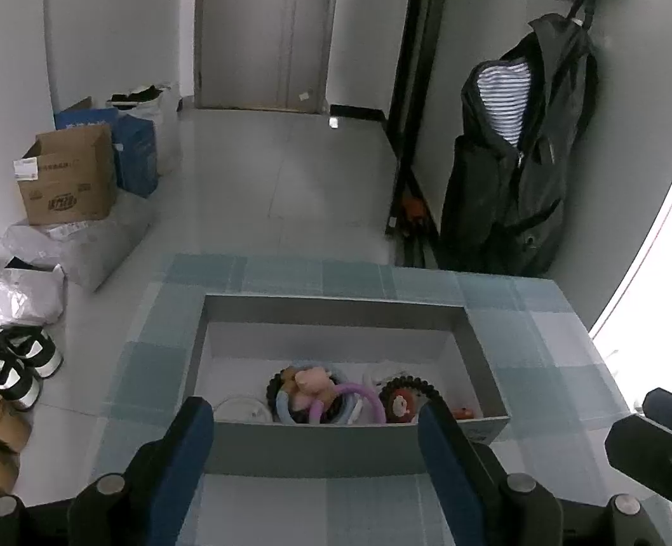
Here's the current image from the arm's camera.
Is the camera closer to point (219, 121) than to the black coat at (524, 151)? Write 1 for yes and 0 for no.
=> 0
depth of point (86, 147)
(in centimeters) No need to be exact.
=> 82
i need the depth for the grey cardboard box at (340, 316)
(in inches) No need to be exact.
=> 10
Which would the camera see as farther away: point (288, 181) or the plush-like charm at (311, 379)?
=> point (288, 181)
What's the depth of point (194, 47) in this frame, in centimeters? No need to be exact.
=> 204
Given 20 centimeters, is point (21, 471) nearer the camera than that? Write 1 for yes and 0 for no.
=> 0
